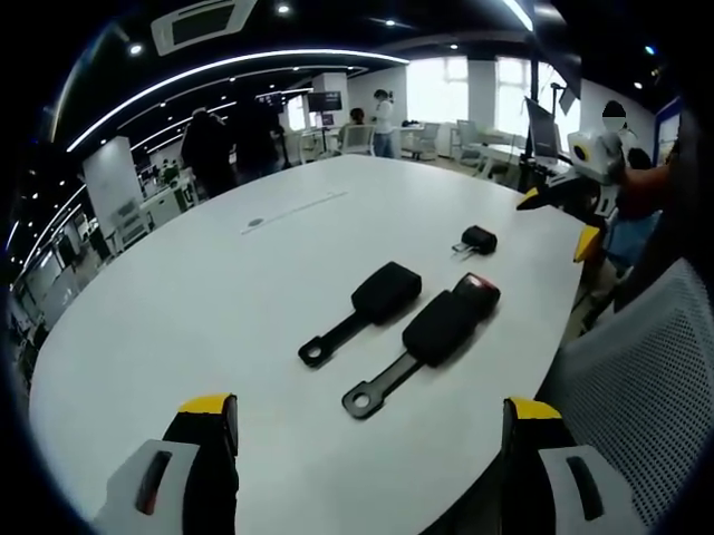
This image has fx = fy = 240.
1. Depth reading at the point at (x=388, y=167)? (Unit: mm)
759 mm
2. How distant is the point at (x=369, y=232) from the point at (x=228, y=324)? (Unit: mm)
274 mm
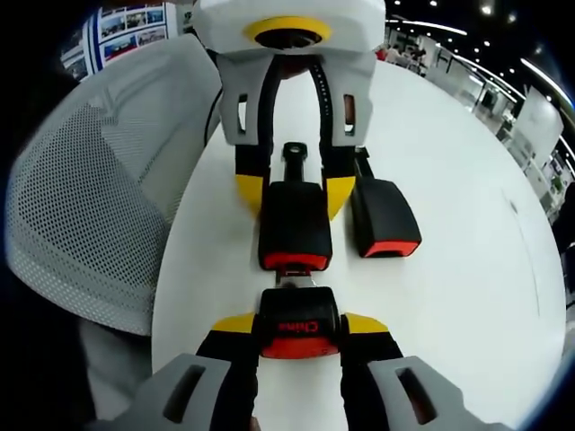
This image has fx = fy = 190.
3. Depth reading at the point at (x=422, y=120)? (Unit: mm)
345 mm
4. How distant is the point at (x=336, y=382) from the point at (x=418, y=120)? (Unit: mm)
509 mm
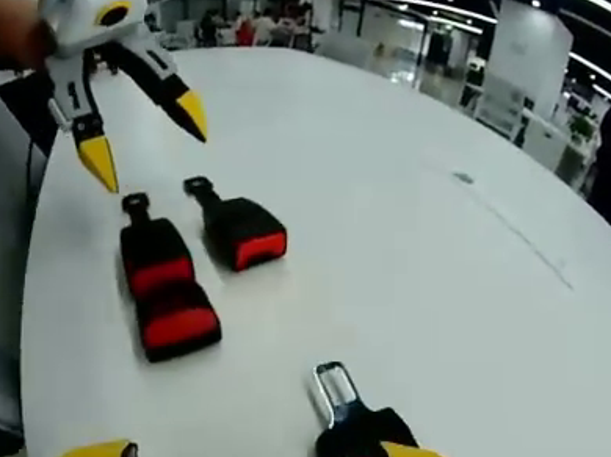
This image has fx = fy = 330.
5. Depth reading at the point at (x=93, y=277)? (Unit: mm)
231 mm
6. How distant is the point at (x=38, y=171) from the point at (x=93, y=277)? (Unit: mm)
300 mm
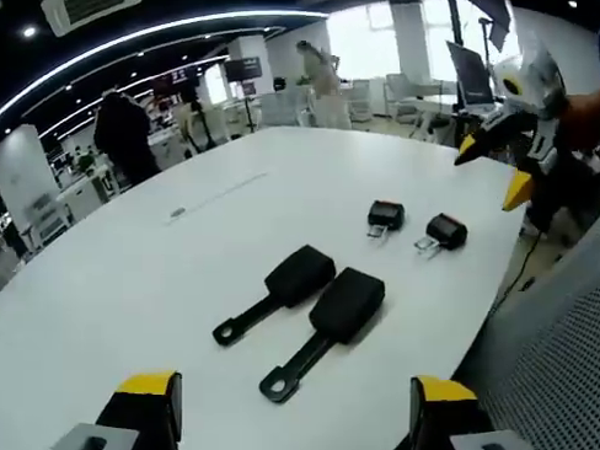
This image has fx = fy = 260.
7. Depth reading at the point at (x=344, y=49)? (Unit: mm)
4083 mm
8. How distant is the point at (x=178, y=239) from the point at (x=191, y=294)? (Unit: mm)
167 mm
